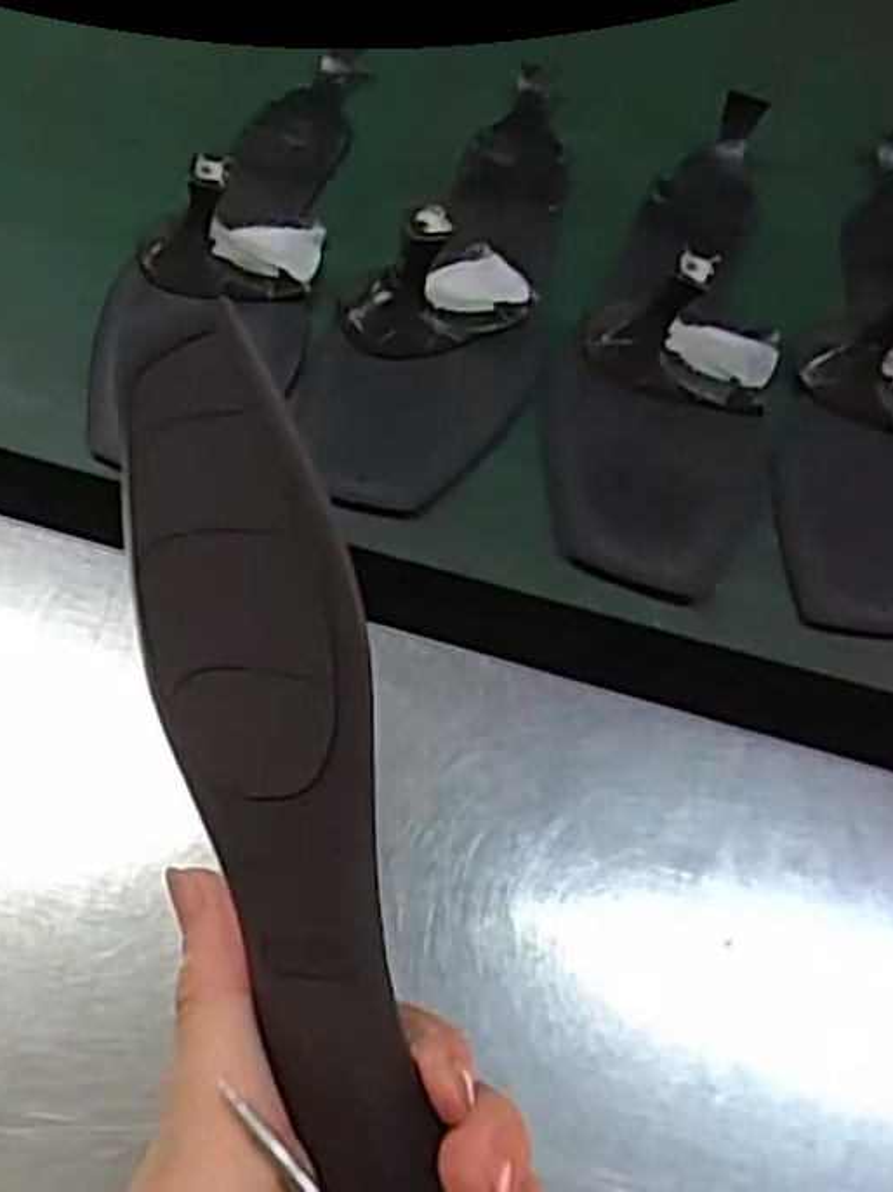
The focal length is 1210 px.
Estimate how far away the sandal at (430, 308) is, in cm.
46.0
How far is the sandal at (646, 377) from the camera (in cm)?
45.1
